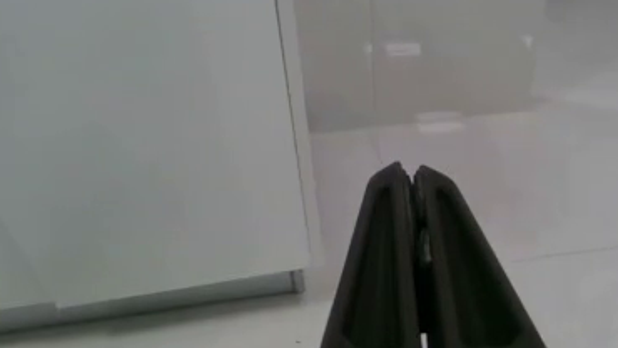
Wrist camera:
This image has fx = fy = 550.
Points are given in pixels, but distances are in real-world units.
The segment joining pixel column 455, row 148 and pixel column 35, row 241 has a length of eighty-two centimetres.
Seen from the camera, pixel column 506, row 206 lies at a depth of one hundred five centimetres.
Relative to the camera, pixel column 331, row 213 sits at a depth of one hundred nine centimetres.
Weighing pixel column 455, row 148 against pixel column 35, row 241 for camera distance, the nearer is pixel column 35, row 241.
